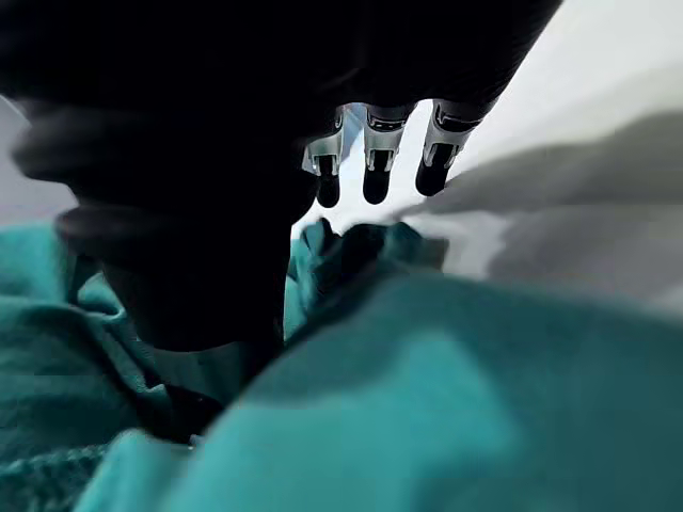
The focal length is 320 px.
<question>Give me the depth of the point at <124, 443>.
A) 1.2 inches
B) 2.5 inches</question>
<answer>B</answer>
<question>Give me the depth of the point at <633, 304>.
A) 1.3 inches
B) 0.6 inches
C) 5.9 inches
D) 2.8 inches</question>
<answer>D</answer>
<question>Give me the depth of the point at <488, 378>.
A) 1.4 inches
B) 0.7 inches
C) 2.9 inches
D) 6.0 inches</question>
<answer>C</answer>
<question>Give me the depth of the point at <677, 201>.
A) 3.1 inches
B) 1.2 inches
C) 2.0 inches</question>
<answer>A</answer>
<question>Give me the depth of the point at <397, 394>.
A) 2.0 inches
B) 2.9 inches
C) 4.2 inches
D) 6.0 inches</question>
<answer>B</answer>
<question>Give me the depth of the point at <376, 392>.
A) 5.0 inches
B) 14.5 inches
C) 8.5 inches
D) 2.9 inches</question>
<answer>D</answer>
